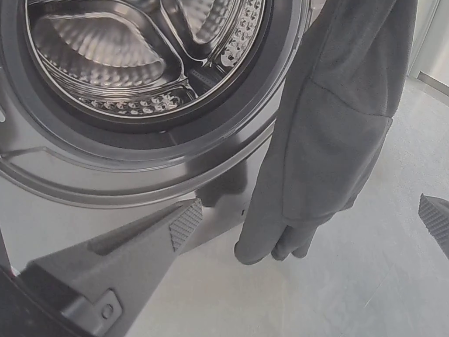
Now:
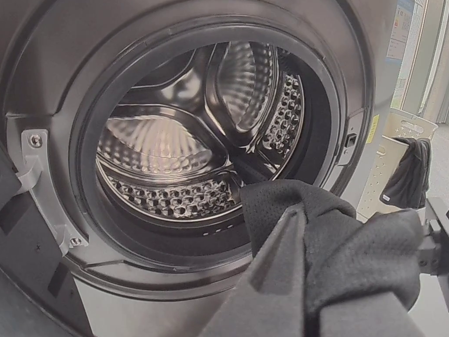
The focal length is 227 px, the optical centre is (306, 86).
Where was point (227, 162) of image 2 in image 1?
[182, 75]
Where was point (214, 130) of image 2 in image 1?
[169, 36]
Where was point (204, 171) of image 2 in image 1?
[155, 86]
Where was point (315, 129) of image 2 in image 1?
[275, 19]
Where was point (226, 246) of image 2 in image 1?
[167, 143]
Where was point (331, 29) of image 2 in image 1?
out of view
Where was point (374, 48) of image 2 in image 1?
out of view
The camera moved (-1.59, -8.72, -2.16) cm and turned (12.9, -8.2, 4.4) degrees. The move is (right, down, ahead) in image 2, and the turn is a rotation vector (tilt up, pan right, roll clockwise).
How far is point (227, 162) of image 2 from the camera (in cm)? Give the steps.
Same point in image 1: (182, 75)
Lens distortion: too large to triangulate
Depth by eye ~ 57.8 cm
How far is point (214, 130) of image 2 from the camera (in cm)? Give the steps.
Same point in image 1: (169, 36)
Lens distortion: too large to triangulate
Depth by eye ~ 52.5 cm
